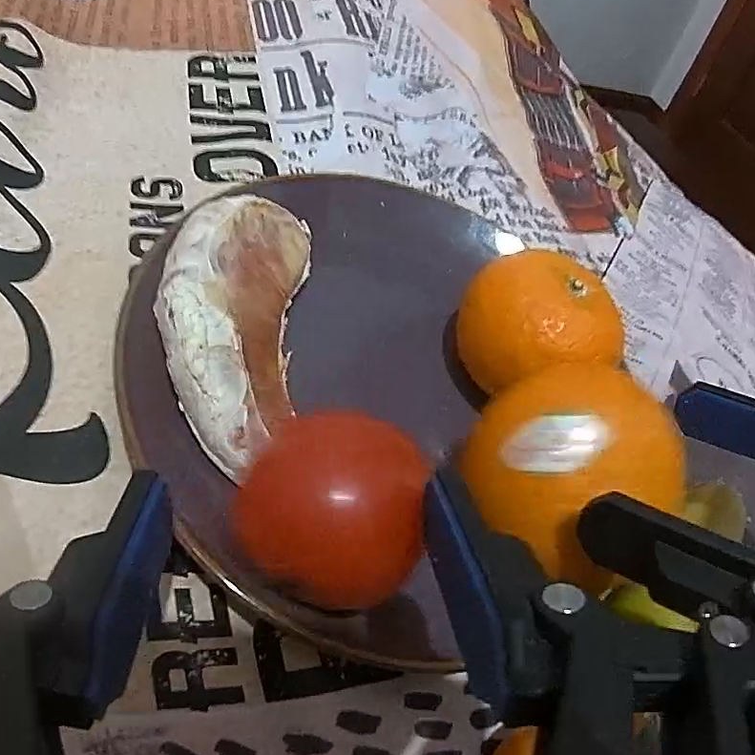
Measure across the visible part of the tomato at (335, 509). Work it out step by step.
Physical span ≈ 4.4 cm
Opposite edges: (293, 594), (381, 420)
Apparent span = √((381 − 293)² + (594 − 420)²) = 195 px
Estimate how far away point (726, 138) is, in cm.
156.6
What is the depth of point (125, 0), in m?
0.334
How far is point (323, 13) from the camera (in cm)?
35.5
